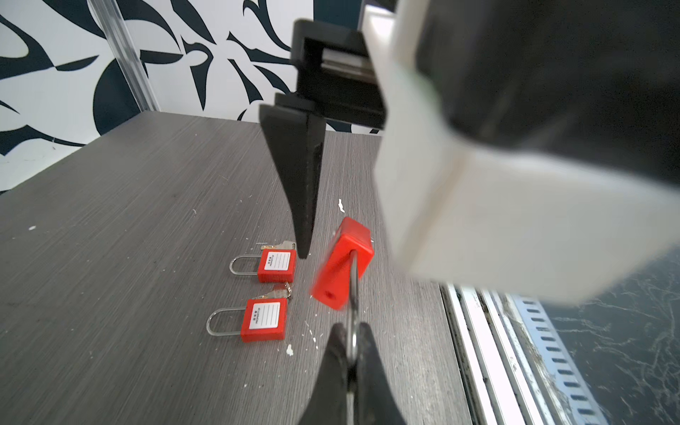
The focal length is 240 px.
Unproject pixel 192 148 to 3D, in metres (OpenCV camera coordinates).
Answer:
(-0.354, -0.115, 0.534)

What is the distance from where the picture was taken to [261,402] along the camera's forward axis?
9.09 inches

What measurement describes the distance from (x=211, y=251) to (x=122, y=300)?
0.104 m

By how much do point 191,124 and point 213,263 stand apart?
1.448ft

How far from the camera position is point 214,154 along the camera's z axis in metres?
0.526

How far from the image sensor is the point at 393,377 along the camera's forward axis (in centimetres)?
25.6

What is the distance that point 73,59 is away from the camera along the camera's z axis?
50.4cm

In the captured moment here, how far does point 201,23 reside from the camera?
570 millimetres

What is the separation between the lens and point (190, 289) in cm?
30.5

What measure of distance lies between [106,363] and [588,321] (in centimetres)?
57.1

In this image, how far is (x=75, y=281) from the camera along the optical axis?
0.297 m

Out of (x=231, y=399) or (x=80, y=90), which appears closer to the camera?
(x=231, y=399)

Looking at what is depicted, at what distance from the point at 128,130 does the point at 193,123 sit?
136 mm

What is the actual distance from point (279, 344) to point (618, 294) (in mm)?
482

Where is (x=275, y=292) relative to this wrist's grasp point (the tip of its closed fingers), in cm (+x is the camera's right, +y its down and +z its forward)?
(-9.5, 5.9, 21.7)

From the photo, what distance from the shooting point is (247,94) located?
0.668m

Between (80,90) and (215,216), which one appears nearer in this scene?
(215,216)

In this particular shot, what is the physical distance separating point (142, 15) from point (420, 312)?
2.772 ft

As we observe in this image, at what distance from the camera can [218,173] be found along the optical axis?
0.479m

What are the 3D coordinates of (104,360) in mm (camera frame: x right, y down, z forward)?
(-252, 151, 244)

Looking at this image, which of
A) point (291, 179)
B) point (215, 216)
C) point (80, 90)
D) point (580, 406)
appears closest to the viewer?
point (291, 179)

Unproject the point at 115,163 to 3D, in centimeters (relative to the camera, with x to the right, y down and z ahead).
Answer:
(-46.7, -7.4, 47.3)

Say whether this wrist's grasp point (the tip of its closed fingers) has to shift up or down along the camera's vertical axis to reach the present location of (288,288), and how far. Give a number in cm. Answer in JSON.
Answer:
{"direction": "down", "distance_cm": 5.5}

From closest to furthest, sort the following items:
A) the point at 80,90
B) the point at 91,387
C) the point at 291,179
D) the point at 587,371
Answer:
the point at 291,179 < the point at 91,387 < the point at 587,371 < the point at 80,90

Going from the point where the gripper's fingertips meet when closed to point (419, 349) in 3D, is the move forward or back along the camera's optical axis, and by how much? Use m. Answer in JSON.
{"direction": "forward", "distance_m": 0.184}

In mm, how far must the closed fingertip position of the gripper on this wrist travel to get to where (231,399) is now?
218

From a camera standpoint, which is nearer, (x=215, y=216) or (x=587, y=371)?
(x=587, y=371)
